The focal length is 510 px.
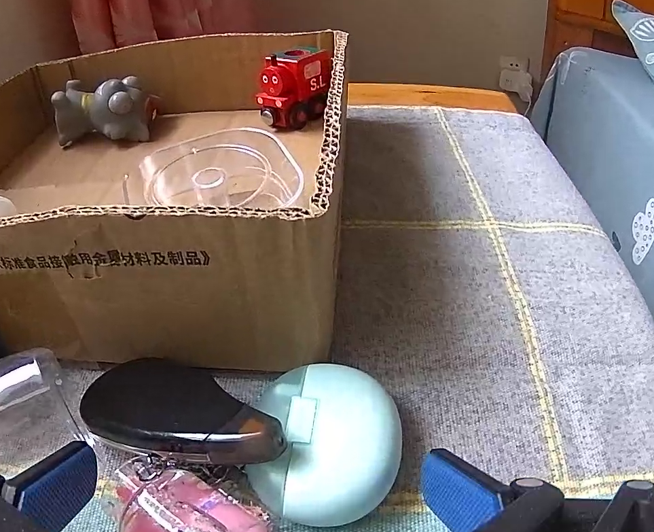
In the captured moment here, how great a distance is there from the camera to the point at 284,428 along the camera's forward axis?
15.5 cm

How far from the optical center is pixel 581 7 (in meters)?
0.967

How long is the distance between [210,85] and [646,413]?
0.351 m

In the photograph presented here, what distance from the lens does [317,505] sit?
14.0 cm

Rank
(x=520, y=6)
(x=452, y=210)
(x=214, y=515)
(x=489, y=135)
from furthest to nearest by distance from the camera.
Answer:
(x=520, y=6) → (x=489, y=135) → (x=452, y=210) → (x=214, y=515)

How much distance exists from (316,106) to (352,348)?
7.82 inches

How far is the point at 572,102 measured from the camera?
0.982 metres

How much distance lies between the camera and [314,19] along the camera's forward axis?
1216mm

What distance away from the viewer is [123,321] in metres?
0.177

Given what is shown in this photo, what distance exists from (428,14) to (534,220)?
112.3cm

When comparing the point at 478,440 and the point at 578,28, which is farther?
the point at 578,28

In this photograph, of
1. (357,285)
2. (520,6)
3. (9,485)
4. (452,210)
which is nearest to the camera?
(9,485)

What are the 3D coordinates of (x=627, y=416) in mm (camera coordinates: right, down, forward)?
(129, 57, 179)

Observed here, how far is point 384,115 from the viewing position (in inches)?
15.18

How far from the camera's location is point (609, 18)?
0.966m

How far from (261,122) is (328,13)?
1021mm

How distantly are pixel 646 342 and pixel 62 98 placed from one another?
15.34 inches

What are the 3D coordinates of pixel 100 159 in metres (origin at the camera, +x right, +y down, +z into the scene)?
(-0.154, -0.078, 0.322)

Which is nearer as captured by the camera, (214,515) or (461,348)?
(214,515)

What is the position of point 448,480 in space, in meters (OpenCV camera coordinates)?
(0.031, 0.051, 0.113)

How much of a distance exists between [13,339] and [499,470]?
0.673 feet

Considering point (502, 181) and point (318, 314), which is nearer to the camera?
point (318, 314)

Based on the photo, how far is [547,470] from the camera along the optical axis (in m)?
0.163
